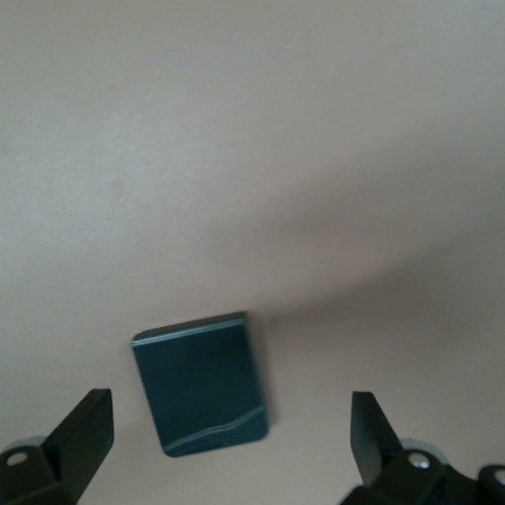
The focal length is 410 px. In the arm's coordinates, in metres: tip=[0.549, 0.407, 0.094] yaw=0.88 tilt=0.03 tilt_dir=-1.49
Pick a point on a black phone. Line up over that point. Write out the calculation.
Black phone: pixel (201, 384)
Where the gripper would land: (246, 332)
Offset right in the image ~ -0.029 m
Offset up in the image ~ -0.034 m
Image right, in the arm's axes = (cos(yaw), sin(yaw)) = (cos(0.88), sin(0.88)) = (0.637, 0.771)
Image up, in the arm's axes = (-sin(yaw), cos(yaw)) = (-0.771, 0.637)
Move = offset right * image right + offset up * image up = -0.029 * (0.637, 0.771) + (-0.034) * (-0.771, 0.637) = (0.008, -0.044) m
Goal = tip + move = (0.549, 0.407) + (0.008, -0.044) = (0.557, 0.363) m
Distance to move = sqrt(0.008**2 + (-0.044)**2) = 0.045 m
Lined up to begin with (within 0.02 m)? 0.045 >= 0.02, so no
